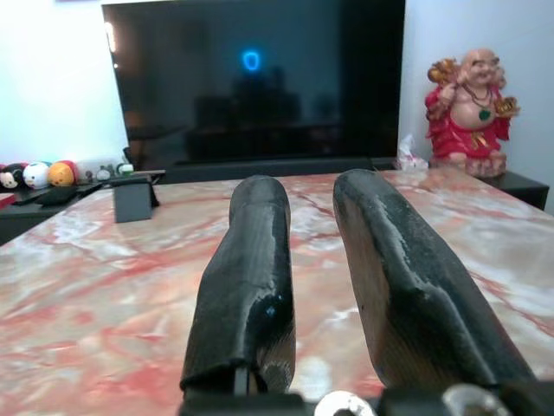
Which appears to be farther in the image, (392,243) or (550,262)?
(550,262)

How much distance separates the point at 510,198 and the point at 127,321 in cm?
64.7

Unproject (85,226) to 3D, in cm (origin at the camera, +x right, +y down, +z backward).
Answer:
(-34.9, 3.7, -63.9)

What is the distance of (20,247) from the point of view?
0.568m

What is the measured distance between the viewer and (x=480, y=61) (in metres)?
1.224

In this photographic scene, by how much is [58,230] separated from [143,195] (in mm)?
160

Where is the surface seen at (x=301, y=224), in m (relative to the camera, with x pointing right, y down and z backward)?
(0.041, 0.031, -0.576)

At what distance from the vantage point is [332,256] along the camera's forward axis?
46.4cm

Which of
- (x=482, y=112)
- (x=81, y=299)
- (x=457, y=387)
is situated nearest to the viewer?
(x=457, y=387)

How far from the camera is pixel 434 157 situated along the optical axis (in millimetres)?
1354

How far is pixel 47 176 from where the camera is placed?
148.4 centimetres

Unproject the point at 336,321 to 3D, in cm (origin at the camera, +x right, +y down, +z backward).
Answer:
(5.8, 11.1, -33.9)

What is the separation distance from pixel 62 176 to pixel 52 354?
1365mm

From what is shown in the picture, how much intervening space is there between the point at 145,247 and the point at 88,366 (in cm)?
24.3

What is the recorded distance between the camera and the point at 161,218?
65.2 centimetres

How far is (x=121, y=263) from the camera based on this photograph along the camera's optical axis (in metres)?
0.486

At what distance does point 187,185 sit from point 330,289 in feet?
1.905

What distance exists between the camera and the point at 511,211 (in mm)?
566

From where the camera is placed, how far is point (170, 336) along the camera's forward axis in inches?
13.19

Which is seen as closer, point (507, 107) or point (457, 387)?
point (457, 387)

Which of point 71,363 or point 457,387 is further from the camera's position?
point 71,363

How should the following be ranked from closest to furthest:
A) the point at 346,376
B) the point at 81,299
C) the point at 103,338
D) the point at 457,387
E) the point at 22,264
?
the point at 457,387 < the point at 346,376 < the point at 103,338 < the point at 81,299 < the point at 22,264

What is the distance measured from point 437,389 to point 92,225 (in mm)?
683
